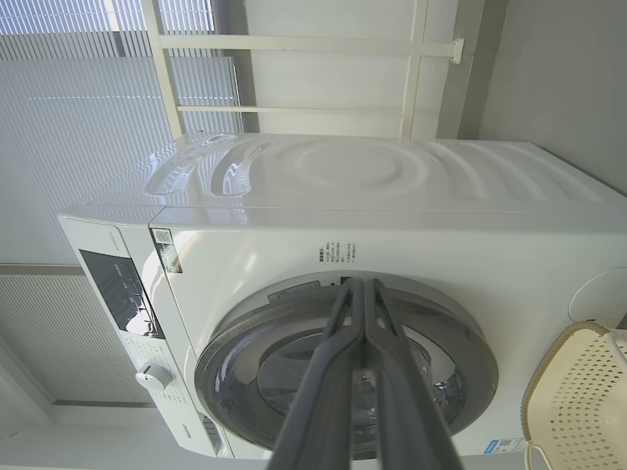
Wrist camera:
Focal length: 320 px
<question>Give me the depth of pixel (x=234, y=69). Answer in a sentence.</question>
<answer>The depth is 0.98 metres.</answer>
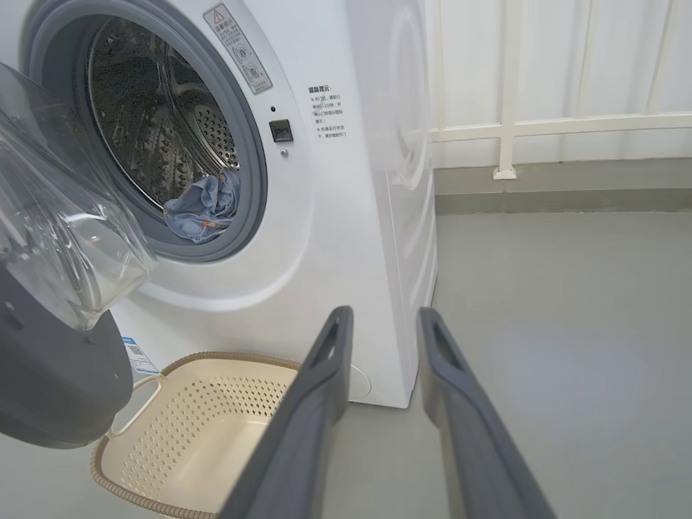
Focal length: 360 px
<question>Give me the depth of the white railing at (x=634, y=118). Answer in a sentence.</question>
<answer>The depth is 0.84 metres.</answer>
